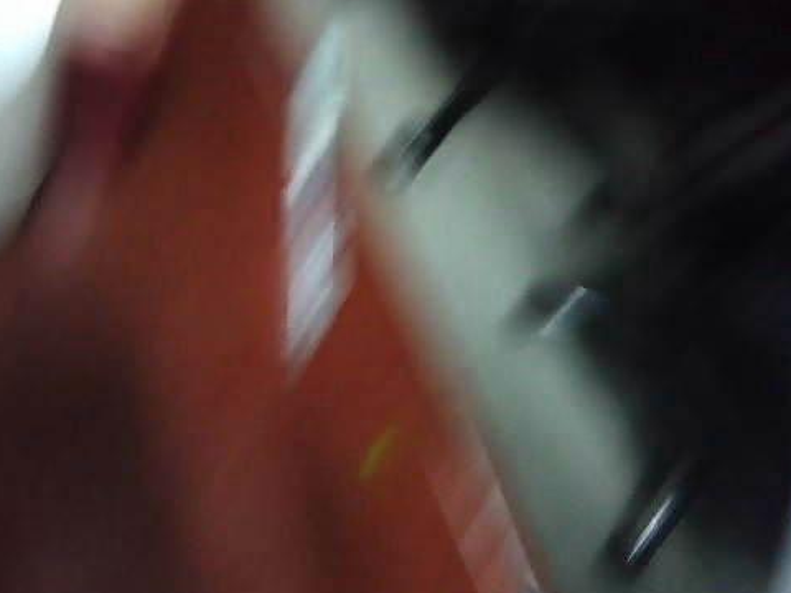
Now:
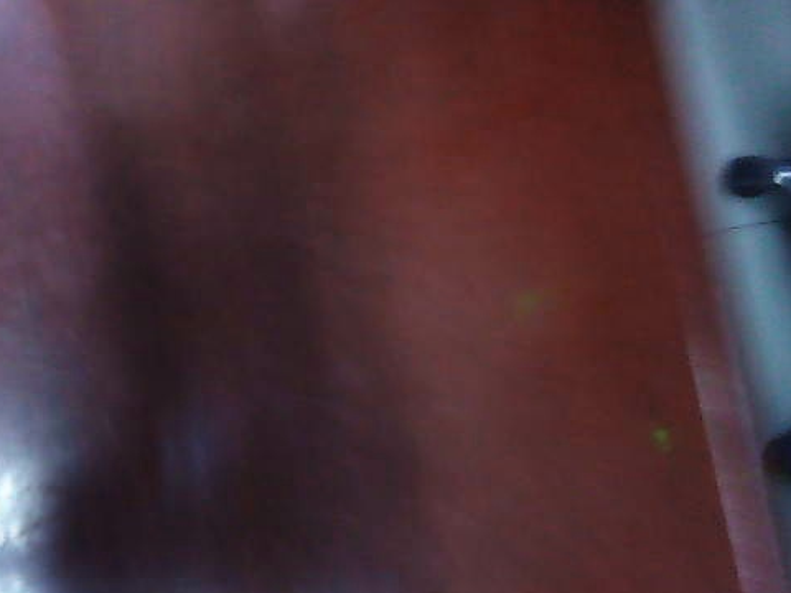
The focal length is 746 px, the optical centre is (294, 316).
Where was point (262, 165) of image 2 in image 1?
[46, 429]
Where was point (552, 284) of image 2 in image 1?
[336, 504]
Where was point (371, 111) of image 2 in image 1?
[152, 363]
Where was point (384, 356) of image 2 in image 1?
out of view
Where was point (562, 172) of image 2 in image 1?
[333, 398]
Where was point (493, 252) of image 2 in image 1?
[279, 482]
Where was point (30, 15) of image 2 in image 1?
out of view
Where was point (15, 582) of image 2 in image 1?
out of view
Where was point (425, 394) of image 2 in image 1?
out of view
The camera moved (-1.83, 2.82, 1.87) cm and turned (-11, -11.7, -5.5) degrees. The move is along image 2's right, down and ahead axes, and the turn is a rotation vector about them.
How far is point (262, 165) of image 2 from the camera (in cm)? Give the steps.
In image 1: (46, 429)
Lens distortion: small
With the camera's turn undone = (46, 429) rotated by (11, 11.7, 5.5) degrees = (206, 267)
Disparity in y = 267 - 165 = 102 px
Pixels from centre = 267 - 316 = -49 px
Depth = (focal length · move down - pixels from centre · move ahead) / disparity = (746 · 2.82 - (-49) · 1.87) / 102 = (2103.72 - (-91.63)) / 102 = 2195.35 / 102 = 21.5 cm
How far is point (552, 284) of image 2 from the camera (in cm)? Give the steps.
In image 1: (336, 504)
Lens distortion: small
With the camera's turn undone = (336, 504) rotated by (11, 11.7, 5.5) degrees = (478, 371)
Disparity in y = 371 - 284 = 87 px
Pixels from centre = 371 - 316 = 55 px
Depth = (focal length · move down - pixels from centre · move ahead) / disparity = (746 · 2.82 - 55 · 1.87) / 87 = (2103.72 - 102.85) / 87 = 2000.87 / 87 = 23.0 cm
